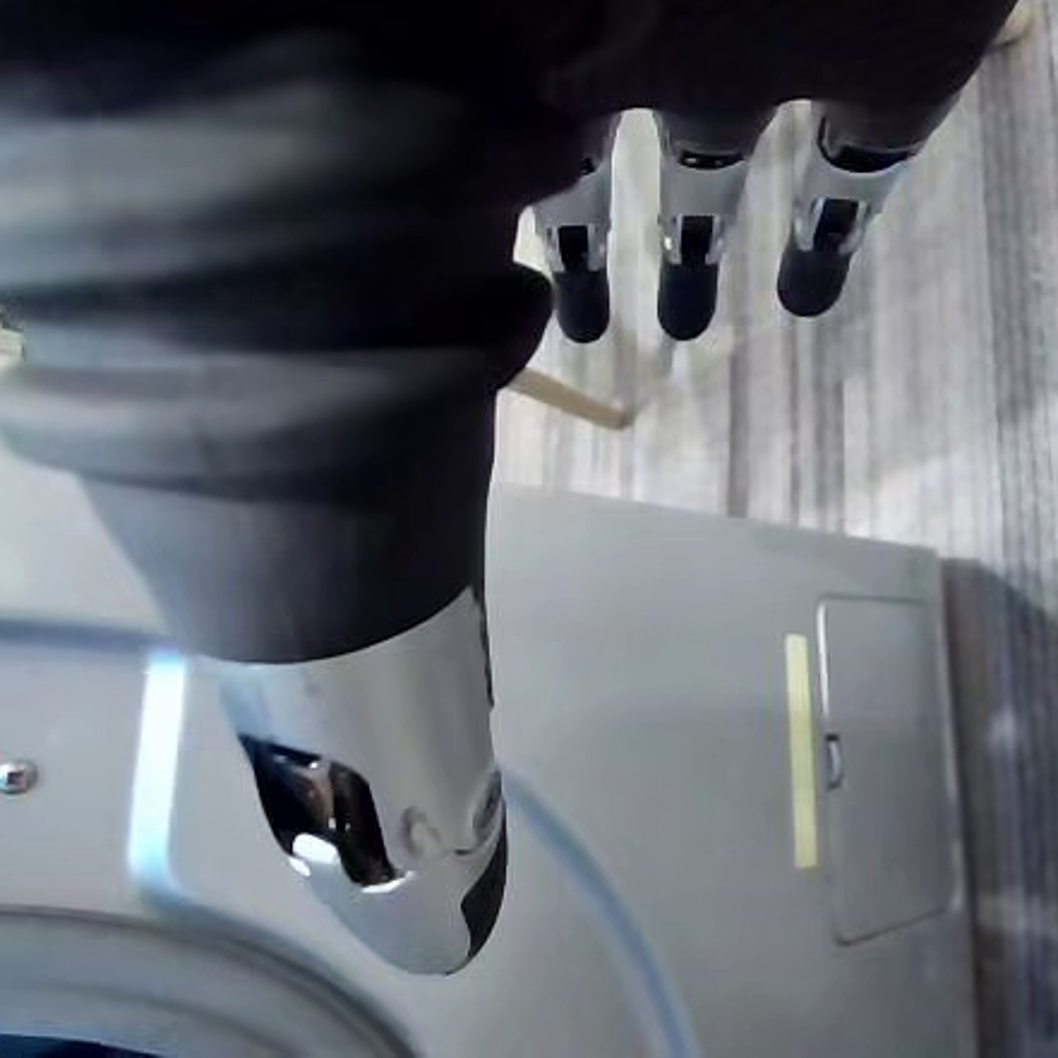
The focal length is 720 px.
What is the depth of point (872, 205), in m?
0.128
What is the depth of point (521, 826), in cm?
22.6
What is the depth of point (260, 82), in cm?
4.3
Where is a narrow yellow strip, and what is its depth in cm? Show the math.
Position in the image: (797, 749)
Opposite edges: (797, 634), (807, 869)
Apparent size = √((807 − 797)² + (869 − 634)²) = 235 px
Real size ≈ 9.6 cm
Distance = focal length × real size ÷ apparent size = 720 × 9.6 ÷ 235 = 29.4 cm
